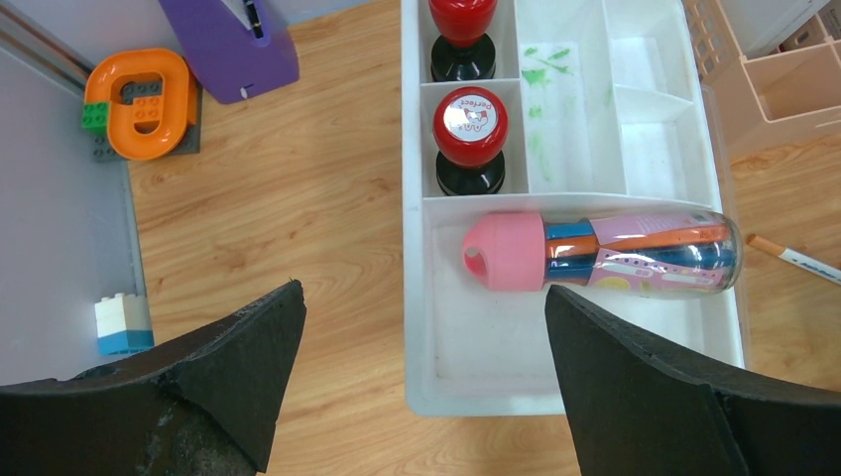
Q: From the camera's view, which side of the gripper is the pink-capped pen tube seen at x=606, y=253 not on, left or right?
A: Left
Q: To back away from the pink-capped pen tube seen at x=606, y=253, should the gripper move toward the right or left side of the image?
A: Left
